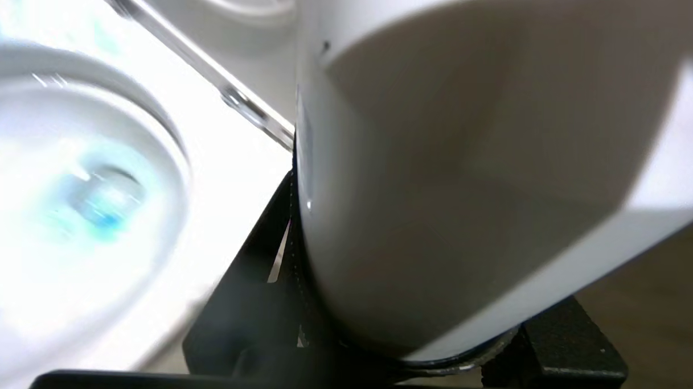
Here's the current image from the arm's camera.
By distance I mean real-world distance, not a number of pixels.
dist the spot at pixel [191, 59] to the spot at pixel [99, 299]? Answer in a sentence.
The distance of the spot at pixel [191, 59] from the spot at pixel [99, 299] is about 29.0 centimetres.

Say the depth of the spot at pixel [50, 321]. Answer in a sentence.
Measured from the camera, the spot at pixel [50, 321] is 40.6 centimetres away.

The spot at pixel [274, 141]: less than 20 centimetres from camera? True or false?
False.

